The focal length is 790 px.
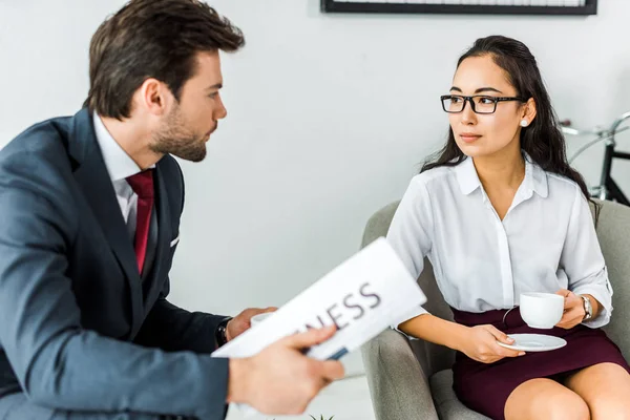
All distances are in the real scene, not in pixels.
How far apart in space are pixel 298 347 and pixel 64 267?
0.41 metres

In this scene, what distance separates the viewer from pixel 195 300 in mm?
2477

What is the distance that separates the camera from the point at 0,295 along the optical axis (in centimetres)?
126

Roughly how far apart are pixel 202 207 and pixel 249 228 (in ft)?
0.57

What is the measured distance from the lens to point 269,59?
242cm

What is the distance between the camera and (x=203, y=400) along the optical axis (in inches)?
49.5

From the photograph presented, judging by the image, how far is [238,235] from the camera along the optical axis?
2.50 m

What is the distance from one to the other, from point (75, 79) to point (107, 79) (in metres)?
0.81

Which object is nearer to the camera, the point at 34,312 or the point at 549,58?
the point at 34,312

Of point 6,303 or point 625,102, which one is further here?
point 625,102

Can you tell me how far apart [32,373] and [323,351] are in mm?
459

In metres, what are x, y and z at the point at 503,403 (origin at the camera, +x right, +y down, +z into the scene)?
(0.43, 0.45, 1.82)

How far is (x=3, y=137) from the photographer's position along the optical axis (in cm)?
214

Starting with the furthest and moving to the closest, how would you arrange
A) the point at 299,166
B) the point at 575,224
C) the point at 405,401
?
the point at 299,166, the point at 575,224, the point at 405,401

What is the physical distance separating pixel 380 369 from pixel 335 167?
0.92 metres

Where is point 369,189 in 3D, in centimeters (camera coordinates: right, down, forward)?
(18, -7, 266)

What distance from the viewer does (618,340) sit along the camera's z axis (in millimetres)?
2191

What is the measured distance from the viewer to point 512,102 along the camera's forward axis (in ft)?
6.56

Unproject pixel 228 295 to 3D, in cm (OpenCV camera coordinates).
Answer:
(-28, 27, 252)

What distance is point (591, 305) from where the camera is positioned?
1.99m

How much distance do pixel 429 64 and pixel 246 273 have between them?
926 mm

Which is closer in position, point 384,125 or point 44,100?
point 44,100

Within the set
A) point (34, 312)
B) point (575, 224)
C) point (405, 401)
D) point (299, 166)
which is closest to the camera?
point (34, 312)
